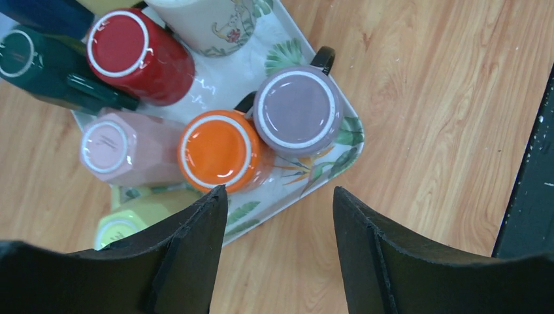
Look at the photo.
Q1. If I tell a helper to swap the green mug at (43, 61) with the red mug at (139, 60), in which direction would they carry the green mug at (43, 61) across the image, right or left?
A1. right

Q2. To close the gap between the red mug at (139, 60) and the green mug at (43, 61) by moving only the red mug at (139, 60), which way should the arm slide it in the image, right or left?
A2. left

